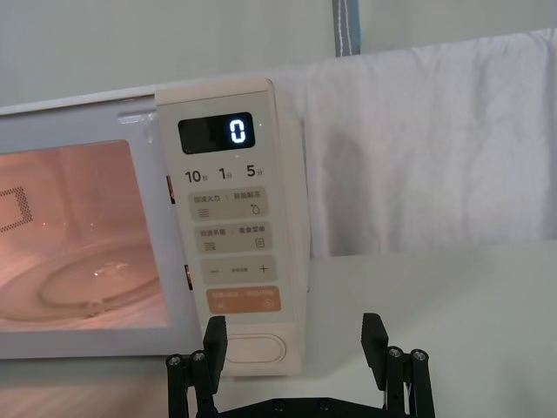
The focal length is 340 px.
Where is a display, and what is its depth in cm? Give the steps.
Location: (218, 133)
Edges: (180, 138), (253, 129)
Size in the image = sqrt((253 - 180)^2 + (138 - 129)^2) = 74 px
Real size: about 5.2 cm
Depth = focal length * real size / size in the image = 340 * 5.2 / 74 = 23.9 cm
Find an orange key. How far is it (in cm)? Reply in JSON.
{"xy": [244, 301], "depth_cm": 27.1}
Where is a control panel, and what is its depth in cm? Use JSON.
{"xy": [252, 347], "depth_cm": 28.4}
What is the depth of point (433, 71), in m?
0.527
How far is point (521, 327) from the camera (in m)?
0.334
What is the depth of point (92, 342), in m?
0.333
